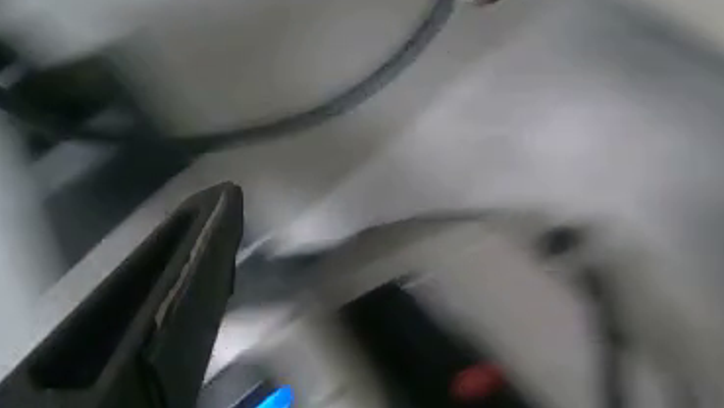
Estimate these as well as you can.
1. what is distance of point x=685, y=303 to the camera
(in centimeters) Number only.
73.3
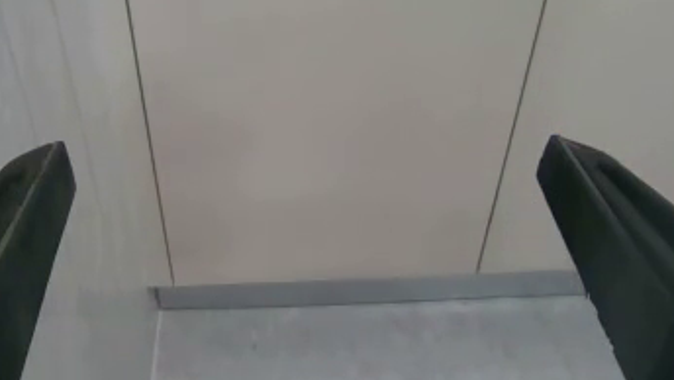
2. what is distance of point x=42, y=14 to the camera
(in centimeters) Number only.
42.0
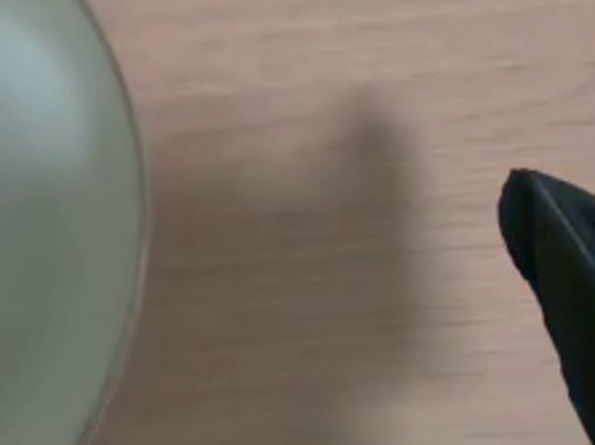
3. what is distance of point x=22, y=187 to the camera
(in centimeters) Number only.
17.8
